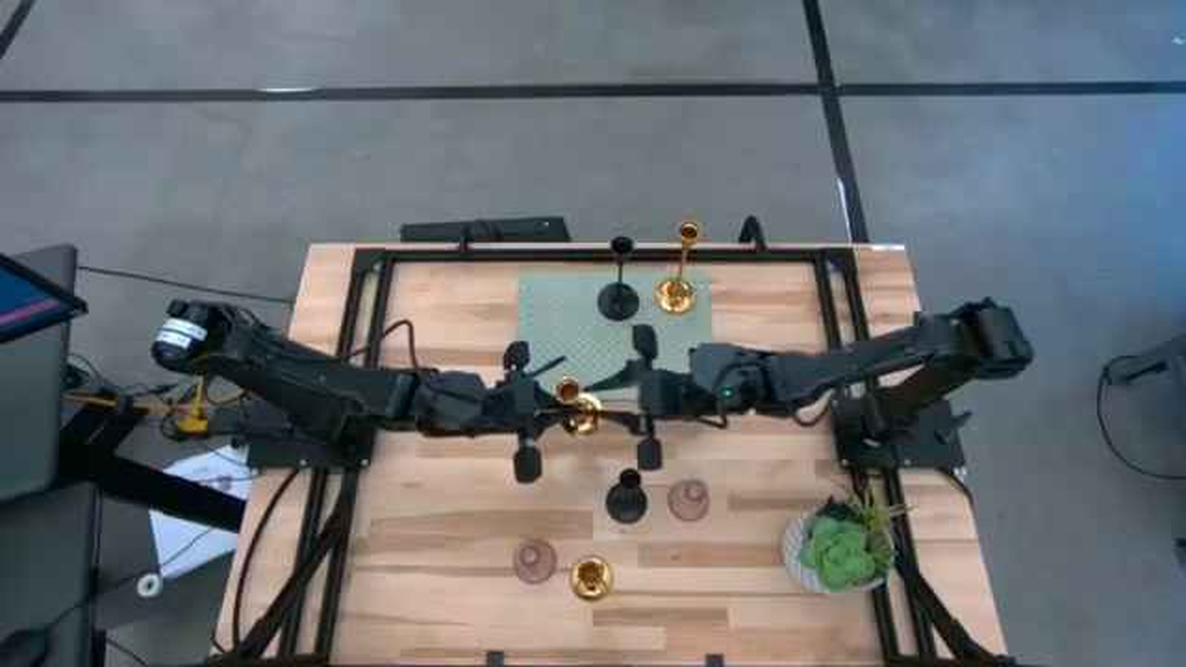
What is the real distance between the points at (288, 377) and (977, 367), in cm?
79.8
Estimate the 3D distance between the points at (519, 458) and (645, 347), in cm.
21.3
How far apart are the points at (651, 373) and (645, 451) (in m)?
0.103
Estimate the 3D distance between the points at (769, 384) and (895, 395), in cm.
26.9
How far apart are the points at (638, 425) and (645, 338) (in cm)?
11.3
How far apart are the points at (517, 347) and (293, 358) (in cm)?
27.0
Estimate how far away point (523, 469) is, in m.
0.722
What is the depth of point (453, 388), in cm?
67.5
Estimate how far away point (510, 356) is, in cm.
78.3
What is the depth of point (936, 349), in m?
0.652
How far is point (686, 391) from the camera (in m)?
0.744
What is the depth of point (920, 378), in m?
0.810
